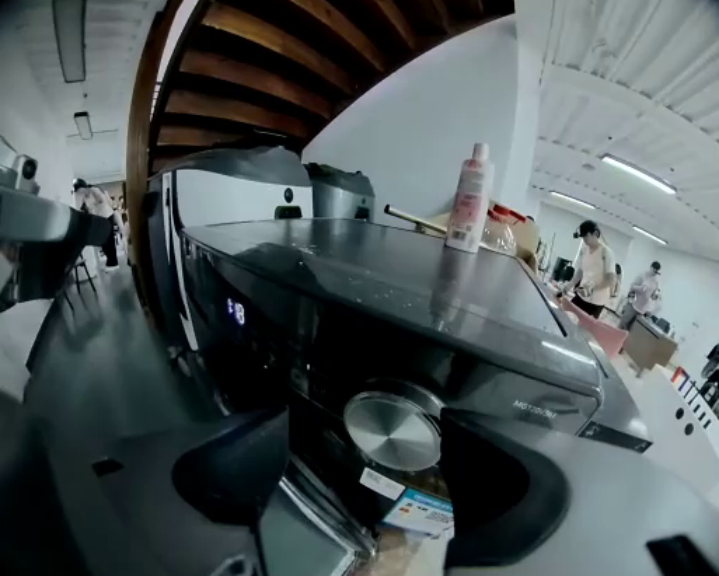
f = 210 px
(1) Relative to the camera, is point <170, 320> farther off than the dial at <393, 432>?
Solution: Yes.
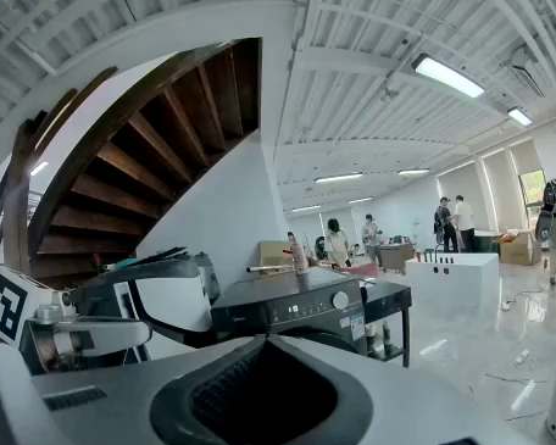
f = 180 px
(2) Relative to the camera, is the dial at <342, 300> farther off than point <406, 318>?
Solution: No.
